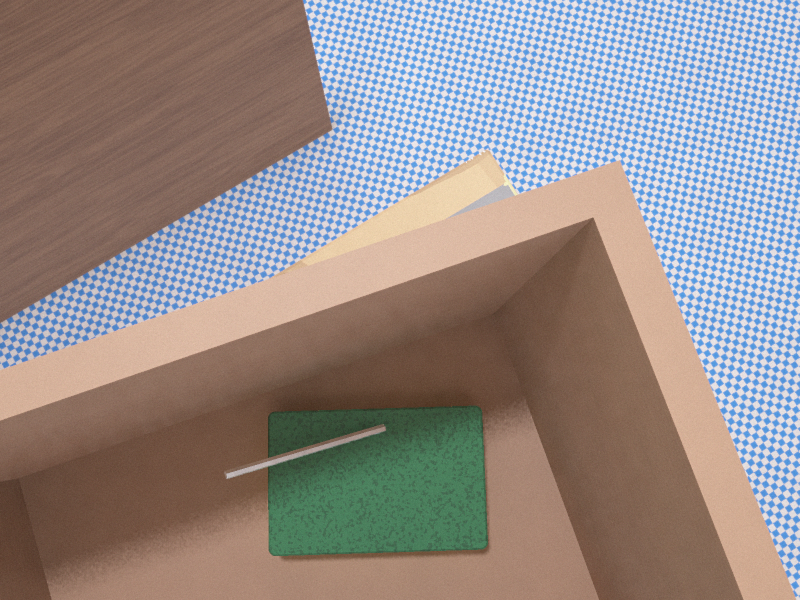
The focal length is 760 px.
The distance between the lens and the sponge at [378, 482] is 38.6 cm.
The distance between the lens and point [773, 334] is 109.7 cm.
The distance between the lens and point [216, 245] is 111.1 cm.
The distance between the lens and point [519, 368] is 40.5 cm.
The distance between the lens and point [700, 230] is 111.8 cm.
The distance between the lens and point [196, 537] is 40.8 cm.
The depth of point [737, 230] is 111.8 cm.
